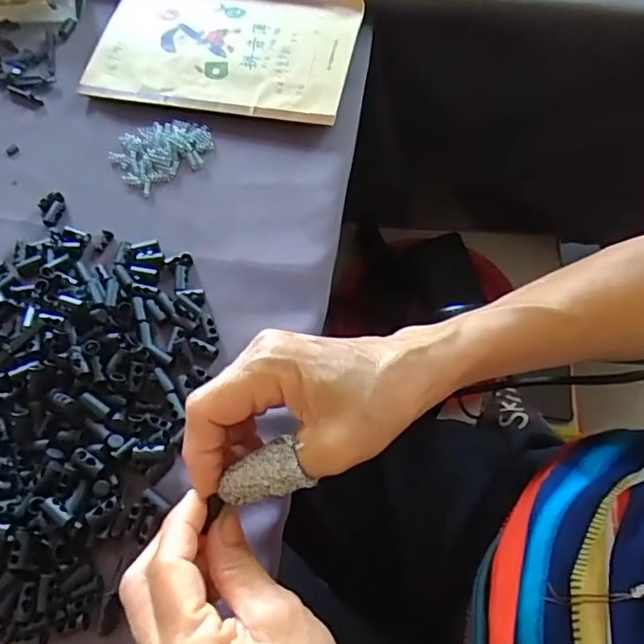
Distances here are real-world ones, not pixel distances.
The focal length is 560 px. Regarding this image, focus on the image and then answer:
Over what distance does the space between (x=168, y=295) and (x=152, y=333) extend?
2.8 cm

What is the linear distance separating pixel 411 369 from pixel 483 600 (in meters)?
0.182

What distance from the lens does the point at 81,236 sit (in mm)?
388

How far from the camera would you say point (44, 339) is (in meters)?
0.339

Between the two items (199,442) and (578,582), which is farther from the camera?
(578,582)

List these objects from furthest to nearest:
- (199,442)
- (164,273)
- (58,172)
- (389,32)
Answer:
1. (389,32)
2. (58,172)
3. (164,273)
4. (199,442)

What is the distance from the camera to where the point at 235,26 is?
472mm

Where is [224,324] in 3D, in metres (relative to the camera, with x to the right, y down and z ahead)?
(-0.062, 0.002, 0.355)

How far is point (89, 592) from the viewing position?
28.4 cm

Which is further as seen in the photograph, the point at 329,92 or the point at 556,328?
the point at 329,92

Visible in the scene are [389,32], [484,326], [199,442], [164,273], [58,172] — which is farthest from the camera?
[389,32]

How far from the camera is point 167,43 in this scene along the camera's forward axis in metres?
0.462

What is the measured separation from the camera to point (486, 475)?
1.317 ft

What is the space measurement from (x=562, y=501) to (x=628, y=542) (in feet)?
0.189

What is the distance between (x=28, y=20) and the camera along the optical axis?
0.502m

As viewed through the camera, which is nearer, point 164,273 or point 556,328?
point 556,328

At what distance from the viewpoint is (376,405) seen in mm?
240

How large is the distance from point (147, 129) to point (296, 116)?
0.381 feet

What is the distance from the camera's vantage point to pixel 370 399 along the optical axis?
0.239 meters

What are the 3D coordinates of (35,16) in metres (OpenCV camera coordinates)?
(-0.259, -0.275, 0.501)

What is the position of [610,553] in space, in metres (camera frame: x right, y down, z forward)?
(0.143, 0.115, 0.281)

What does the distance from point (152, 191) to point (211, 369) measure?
0.154m

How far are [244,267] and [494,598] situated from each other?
25.7 cm
